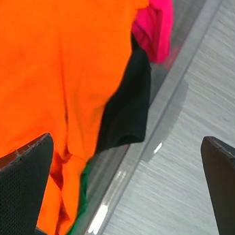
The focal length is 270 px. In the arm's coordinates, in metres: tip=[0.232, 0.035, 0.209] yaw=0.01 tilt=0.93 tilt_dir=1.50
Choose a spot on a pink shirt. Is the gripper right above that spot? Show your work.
Pink shirt: pixel (155, 13)
Where the gripper would land: (118, 134)
Offset right in the picture ≈ 0.043 m
Offset up in the picture ≈ 0.133 m
Picture right, in the arm's axes = (cos(yaw), sin(yaw)) = (cos(0.01), sin(0.01)) = (1.000, 0.010)
Picture up, in the arm's axes = (-sin(yaw), cos(yaw)) = (-0.010, 1.000)
Move = offset right * picture right + offset up * picture up = 0.043 * (1.000, 0.010) + 0.133 * (-0.010, 1.000) = (0.042, 0.133) m
Target = tip + move = (0.232, 0.035) + (0.042, 0.133) = (0.274, 0.168) m
Distance to move = sqrt(0.042^2 + 0.133^2) = 0.139 m
Lined up (within 0.02 m)? 0.139 >= 0.02, so no
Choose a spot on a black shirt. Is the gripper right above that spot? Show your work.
Black shirt: pixel (128, 105)
Where the gripper would land: (118, 134)
Offset right in the picture ≈ 0.010 m
Offset up in the picture ≈ 0.028 m
Picture right, in the arm's axes = (cos(yaw), sin(yaw)) = (cos(0.01), sin(0.01)) = (1.000, 0.010)
Picture up, in the arm's axes = (-sin(yaw), cos(yaw)) = (-0.010, 1.000)
Move = offset right * picture right + offset up * picture up = 0.010 * (1.000, 0.010) + 0.028 * (-0.010, 1.000) = (0.010, 0.028) m
Target = tip + move = (0.232, 0.035) + (0.010, 0.028) = (0.242, 0.063) m
Distance to move = sqrt(0.010^2 + 0.028^2) = 0.030 m
Lined up (within 0.02 m)? 0.030 >= 0.02, so no
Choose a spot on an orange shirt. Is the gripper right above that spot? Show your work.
Orange shirt: pixel (32, 47)
Where the gripper would land: (118, 134)
Offset right in the picture ≈ -0.068 m
Offset up in the picture ≈ 0.069 m
Picture right, in the arm's axes = (cos(yaw), sin(yaw)) = (cos(0.01), sin(0.01)) = (1.000, 0.010)
Picture up, in the arm's axes = (-sin(yaw), cos(yaw)) = (-0.010, 1.000)
Move = offset right * picture right + offset up * picture up = -0.068 * (1.000, 0.010) + 0.069 * (-0.010, 1.000) = (-0.069, 0.068) m
Target = tip + move = (0.232, 0.035) + (-0.069, 0.068) = (0.163, 0.103) m
Distance to move = sqrt((-0.069)^2 + 0.068^2) = 0.097 m
Lined up (within 0.02 m)? 0.097 >= 0.02, so no
